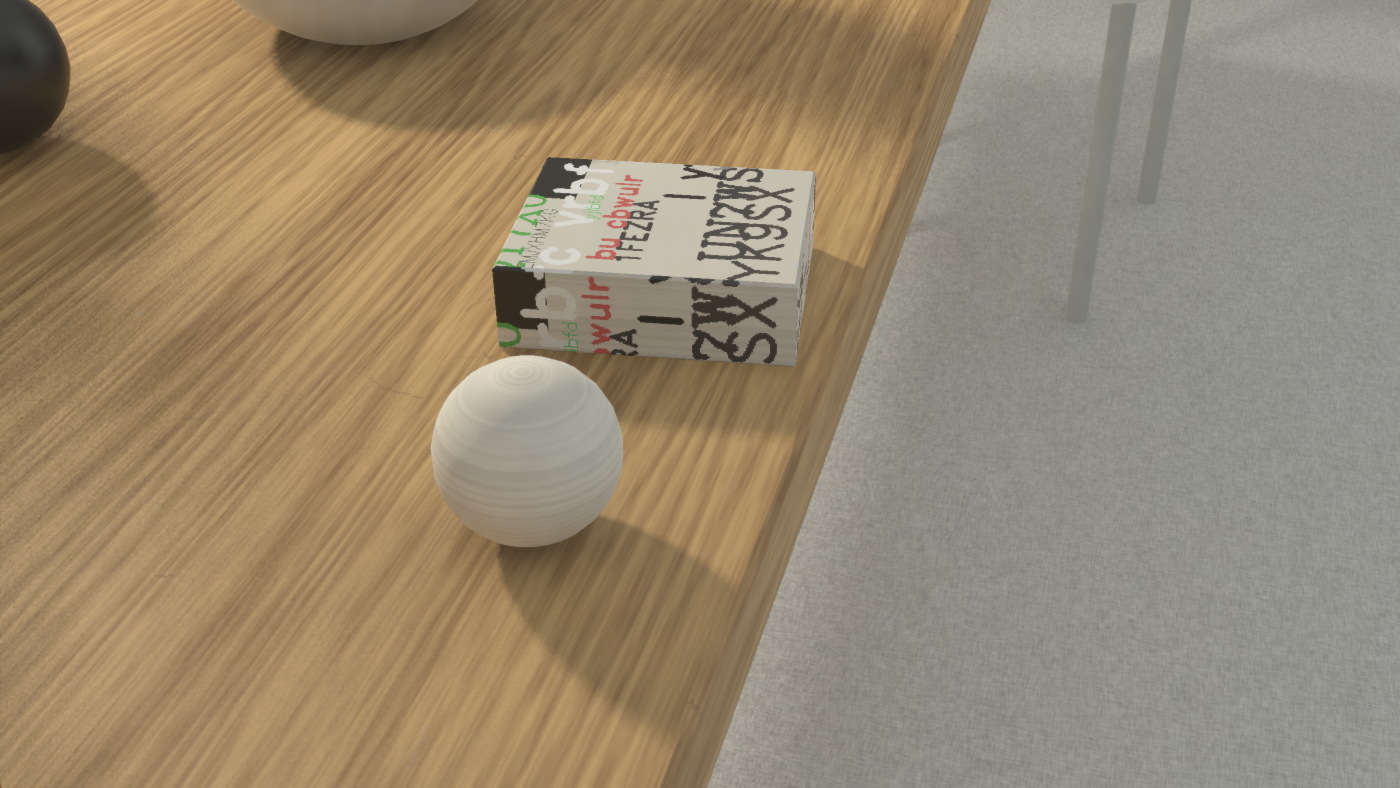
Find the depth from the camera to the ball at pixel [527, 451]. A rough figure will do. 33 cm
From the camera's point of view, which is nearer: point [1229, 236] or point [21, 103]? point [21, 103]
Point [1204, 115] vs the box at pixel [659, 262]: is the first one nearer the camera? nope
